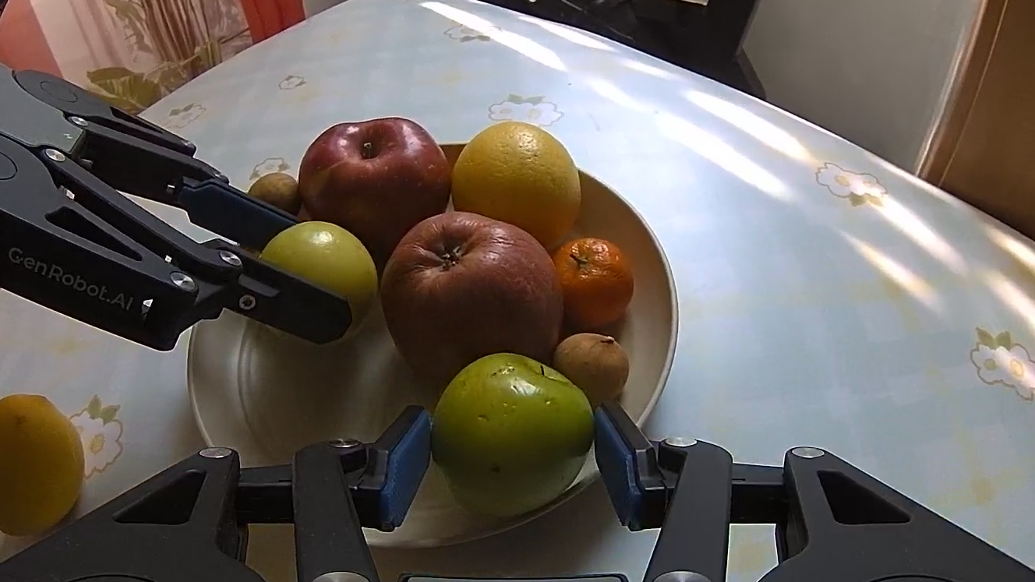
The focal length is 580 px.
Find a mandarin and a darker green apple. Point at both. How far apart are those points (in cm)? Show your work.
Mandarin: pixel (593, 280), depth ~ 21.7 cm
Darker green apple: pixel (512, 432), depth ~ 13.5 cm
Difference in the image plane ~ 4.7 cm
Depth difference = 21.7 - 13.5 = 8.2 cm
Distance = sqrt(difference in the image plane**2 + depth difference**2) = sqrt(4.7**2 + 8.2**2) = 9.5 cm
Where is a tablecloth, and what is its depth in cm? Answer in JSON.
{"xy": [813, 280], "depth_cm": 24.6}
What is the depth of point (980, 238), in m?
0.26
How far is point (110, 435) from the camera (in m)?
0.22
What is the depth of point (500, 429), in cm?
13.6
